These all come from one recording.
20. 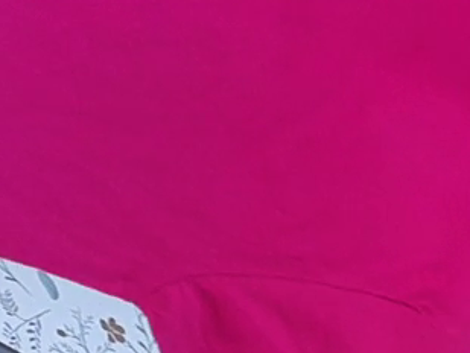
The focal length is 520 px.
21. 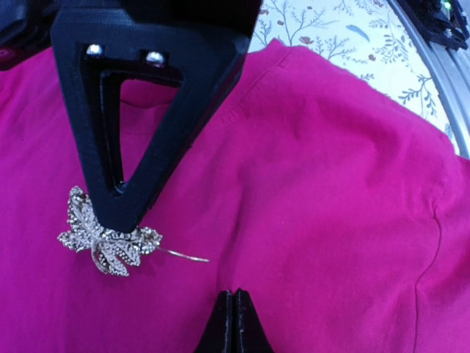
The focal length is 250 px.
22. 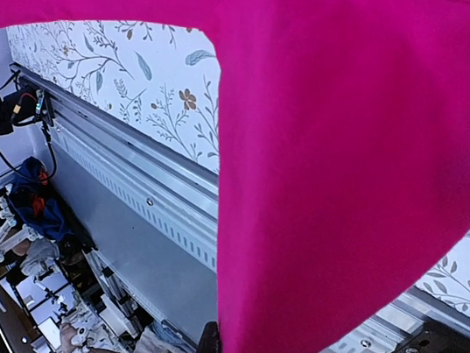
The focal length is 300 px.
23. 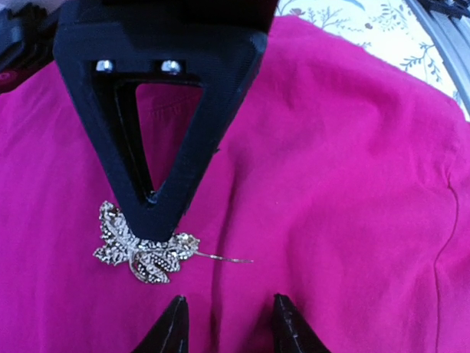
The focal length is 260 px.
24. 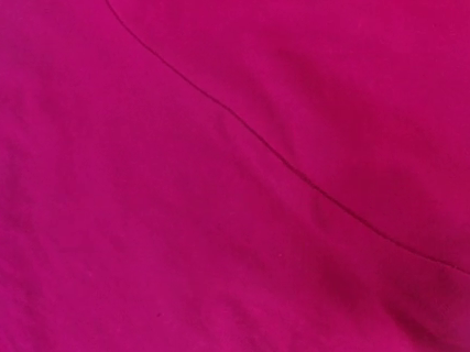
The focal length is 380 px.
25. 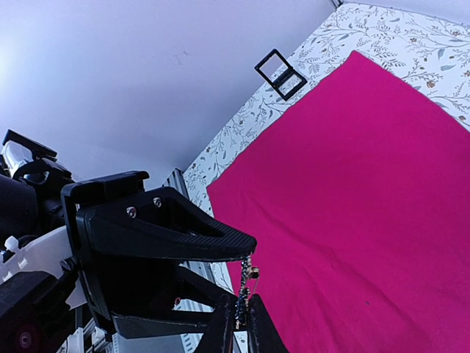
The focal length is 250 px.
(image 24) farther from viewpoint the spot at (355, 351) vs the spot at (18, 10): The spot at (18, 10)
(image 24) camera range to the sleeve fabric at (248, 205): 13.2cm
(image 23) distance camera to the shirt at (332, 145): 11.6cm
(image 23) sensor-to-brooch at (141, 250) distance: 10.6cm
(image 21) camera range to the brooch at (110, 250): 9.0cm
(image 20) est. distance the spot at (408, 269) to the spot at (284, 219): 6.1cm
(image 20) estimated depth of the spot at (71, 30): 26.7cm
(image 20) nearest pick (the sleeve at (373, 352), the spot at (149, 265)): The sleeve at (373, 352)
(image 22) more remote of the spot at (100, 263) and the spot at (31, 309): The spot at (31, 309)
